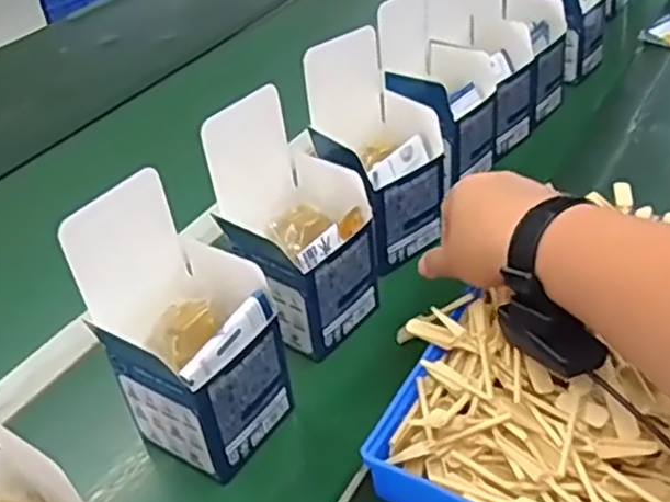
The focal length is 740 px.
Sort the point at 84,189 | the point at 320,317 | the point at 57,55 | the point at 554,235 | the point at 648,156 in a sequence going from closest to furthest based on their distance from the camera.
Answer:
the point at 554,235
the point at 320,317
the point at 648,156
the point at 84,189
the point at 57,55

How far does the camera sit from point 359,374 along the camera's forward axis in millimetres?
574

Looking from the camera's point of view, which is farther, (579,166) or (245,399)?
(579,166)

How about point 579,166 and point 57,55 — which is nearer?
point 579,166

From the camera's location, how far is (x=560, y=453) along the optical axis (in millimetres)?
439

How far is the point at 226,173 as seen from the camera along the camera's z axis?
21.29 inches

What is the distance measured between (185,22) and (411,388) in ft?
2.815

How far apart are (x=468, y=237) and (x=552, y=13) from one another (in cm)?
44.7

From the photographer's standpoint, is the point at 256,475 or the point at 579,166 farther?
the point at 579,166

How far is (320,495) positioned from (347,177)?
23.4 cm

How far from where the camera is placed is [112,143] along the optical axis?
36.03 inches

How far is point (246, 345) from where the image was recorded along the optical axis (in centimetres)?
47.0

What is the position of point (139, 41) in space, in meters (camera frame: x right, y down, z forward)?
(-0.294, -0.316, 1.127)

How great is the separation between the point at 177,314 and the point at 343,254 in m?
0.133

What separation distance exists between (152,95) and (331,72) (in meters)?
0.426

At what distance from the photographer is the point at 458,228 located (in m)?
0.498

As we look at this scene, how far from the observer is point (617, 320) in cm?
38.3

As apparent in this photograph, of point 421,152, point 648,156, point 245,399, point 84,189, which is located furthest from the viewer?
point 84,189

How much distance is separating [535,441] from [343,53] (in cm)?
35.1

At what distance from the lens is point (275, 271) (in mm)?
543

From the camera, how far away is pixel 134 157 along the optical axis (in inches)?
37.15

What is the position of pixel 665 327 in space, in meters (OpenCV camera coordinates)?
(0.158, 0.037, 0.353)

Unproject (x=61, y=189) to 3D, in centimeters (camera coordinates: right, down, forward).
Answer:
(-31.1, -7.1, 85.7)
